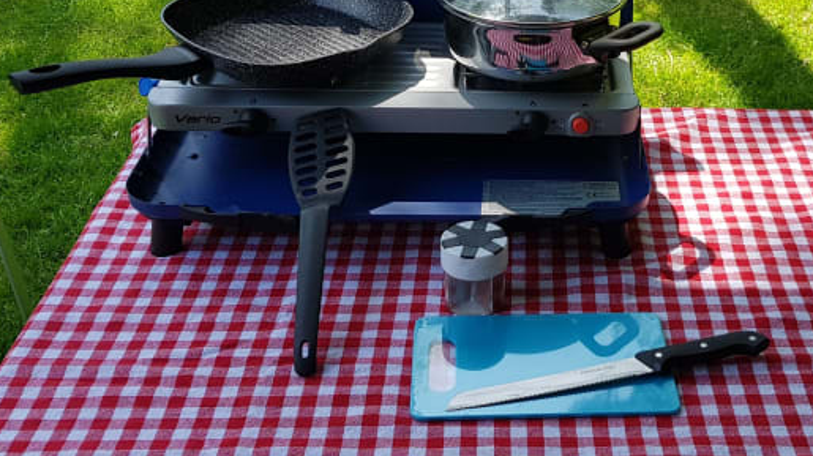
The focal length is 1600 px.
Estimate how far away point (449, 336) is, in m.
1.50
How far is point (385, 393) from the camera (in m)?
1.44
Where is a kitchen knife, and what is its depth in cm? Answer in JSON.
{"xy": [616, 370], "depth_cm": 145.9}
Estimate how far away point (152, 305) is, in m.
1.53
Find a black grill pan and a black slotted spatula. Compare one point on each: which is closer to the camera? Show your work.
Black grill pan: pixel (256, 32), depth ≈ 164.7 cm
Black slotted spatula: pixel (314, 199), depth ≈ 148.3 cm
Depths: 148.3 < 164.7
Answer: black slotted spatula
